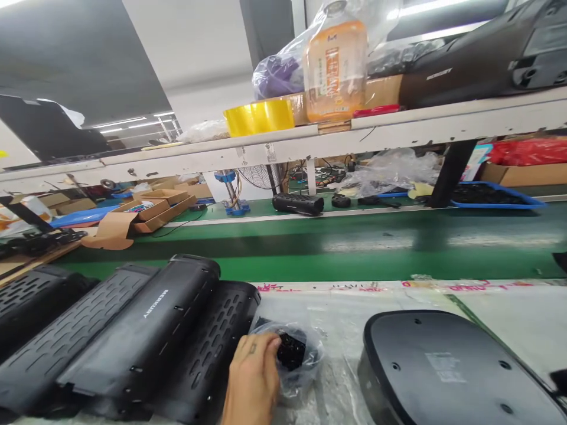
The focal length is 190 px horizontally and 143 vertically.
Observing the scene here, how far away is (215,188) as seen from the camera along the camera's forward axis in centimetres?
210.8

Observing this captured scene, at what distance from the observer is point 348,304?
0.412m

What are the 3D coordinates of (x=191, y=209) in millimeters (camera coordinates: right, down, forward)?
(-561, -27, 1094)

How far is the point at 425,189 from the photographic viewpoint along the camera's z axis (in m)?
0.856

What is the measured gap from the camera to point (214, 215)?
102.1 centimetres

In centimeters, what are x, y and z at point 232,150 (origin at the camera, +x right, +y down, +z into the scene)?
(-7.8, -12.5, 28.2)

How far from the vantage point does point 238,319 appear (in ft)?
1.083

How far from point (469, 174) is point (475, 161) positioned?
3.52 inches

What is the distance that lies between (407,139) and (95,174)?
511 millimetres

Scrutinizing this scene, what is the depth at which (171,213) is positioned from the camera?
3.267 feet

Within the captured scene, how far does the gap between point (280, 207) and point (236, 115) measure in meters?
0.651

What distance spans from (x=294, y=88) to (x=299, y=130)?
251 millimetres

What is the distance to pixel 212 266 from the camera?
362mm

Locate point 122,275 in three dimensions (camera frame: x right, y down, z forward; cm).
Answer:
(-30.9, 16.0, 33.3)

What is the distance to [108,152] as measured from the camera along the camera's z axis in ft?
0.992

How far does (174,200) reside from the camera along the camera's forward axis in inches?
42.24

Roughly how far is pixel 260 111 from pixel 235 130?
0.164 feet

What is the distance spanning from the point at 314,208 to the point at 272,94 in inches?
21.22
